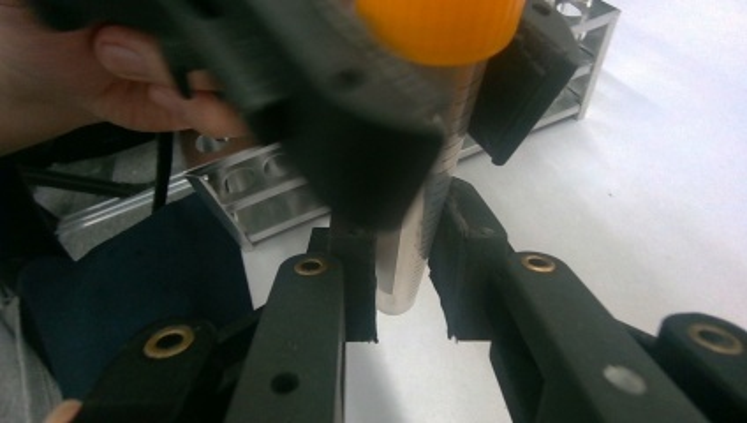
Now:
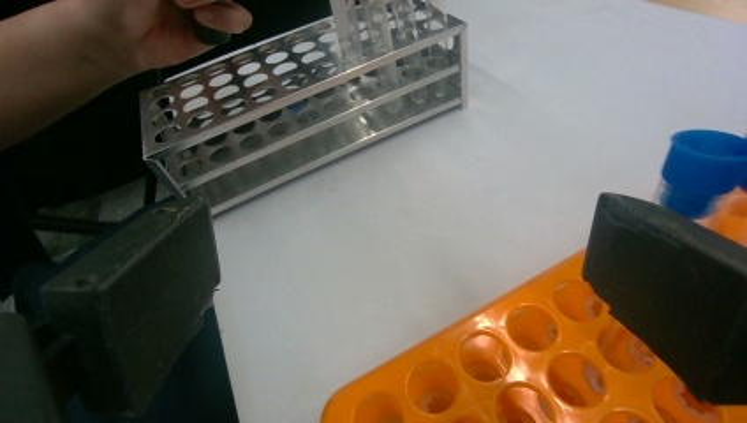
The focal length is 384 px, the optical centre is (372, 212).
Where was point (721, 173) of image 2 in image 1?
out of view
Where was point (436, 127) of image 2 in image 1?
[544, 143]
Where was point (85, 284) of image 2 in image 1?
on the gripper
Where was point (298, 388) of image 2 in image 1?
out of view
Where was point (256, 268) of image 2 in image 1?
hidden
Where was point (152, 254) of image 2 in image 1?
on the gripper
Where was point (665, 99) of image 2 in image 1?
out of view
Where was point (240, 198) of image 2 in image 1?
[297, 220]
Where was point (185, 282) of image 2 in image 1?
on the gripper
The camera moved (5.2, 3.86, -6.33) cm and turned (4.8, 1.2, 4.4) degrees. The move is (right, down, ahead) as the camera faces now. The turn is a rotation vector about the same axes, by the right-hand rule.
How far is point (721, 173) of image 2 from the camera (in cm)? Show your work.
In image 1: out of view, so can't triangulate
Depth ≈ 8.9 cm
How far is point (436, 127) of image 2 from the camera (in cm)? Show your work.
In image 1: (544, 143)
Lens distortion: small
Corrected for the turn = (544, 143) rotated by (-4.8, -1.2, -4.4) degrees = (528, 164)
Parallax in x = 528 − 436 = 92 px
Pixels from centre = 528 − 372 = 156 px
Depth = (focal length × move right − pixels from centre × move ahead) / parallax = (384 × 5.2 − 156 × (-6.33)) / 92 = (1996.8 − (-987.48)) / 92 = 2984.28 / 92 = 32.4 cm
